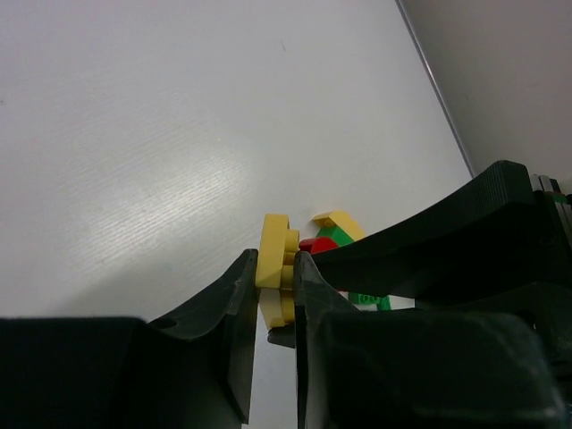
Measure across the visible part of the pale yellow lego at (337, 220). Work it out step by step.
Physical span ≈ 5.7 cm
Opposite edges: (321, 214), (364, 232)
Span in pixels = √((364 − 321)² + (232 − 214)²) = 47 px
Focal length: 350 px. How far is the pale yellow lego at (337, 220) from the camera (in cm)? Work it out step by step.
Distance = focal length × physical span ÷ span in pixels = 350 × 5.7 ÷ 47 = 42.4 cm
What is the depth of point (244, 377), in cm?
9.7
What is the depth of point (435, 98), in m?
0.581
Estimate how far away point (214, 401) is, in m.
0.067
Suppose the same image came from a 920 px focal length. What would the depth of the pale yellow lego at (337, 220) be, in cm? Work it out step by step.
Distance = focal length × physical span ÷ span in pixels = 920 × 5.7 ÷ 47 = 111.6 cm
